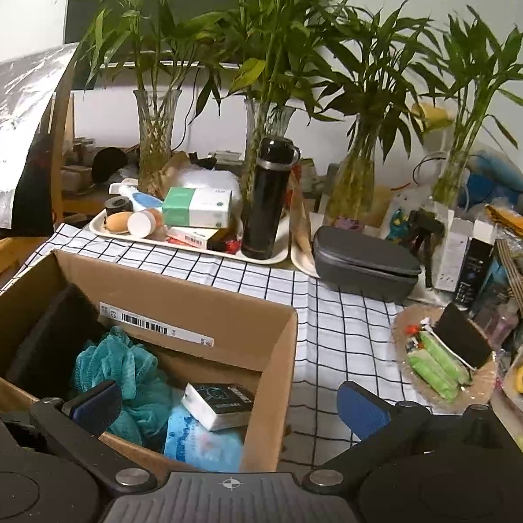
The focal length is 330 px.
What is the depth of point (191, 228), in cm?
65.8
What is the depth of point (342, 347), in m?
0.49
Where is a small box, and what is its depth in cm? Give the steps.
Location: (187, 207)
Edges: (162, 206), (229, 209)
Size in the image = √((229 − 162)² + (209 − 206)²) = 67 px
True size ≈ 13.4 cm
Distance = focal length × true size / size in the image = 330 × 13.4 / 67 = 66.0 cm
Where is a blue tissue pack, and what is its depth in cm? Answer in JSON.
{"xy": [216, 451], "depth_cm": 27.5}
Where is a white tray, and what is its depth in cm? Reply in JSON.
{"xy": [280, 253], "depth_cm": 67.2}
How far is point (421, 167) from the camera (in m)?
1.01
